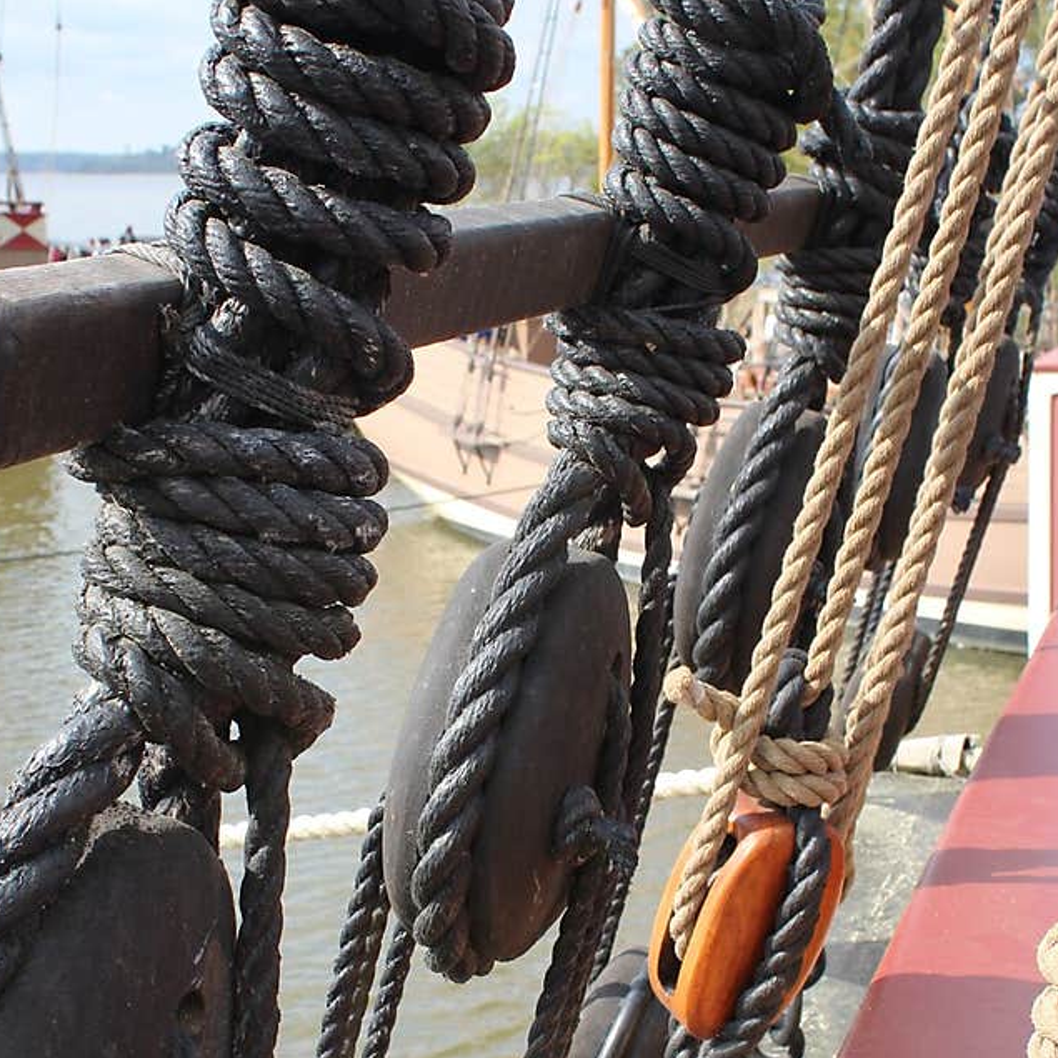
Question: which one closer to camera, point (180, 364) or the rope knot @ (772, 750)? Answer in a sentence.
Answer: The nearer one is point (180, 364).

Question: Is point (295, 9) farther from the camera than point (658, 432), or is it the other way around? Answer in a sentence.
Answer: It would be point (658, 432).

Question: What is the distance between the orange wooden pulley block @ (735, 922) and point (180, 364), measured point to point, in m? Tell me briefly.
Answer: Approximately 0.64 m.

